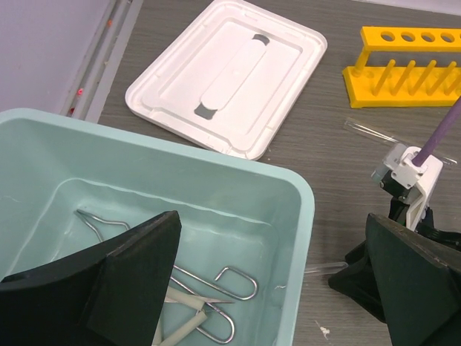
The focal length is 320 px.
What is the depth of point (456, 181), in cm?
46.9
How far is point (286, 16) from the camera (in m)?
0.589
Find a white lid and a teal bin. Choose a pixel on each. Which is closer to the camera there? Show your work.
White lid: pixel (217, 89), depth ~ 49.0 cm
Teal bin: pixel (51, 165), depth ~ 32.8 cm
Depths: 32.8 < 49.0
Closer to the camera: teal bin
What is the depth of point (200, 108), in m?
0.471
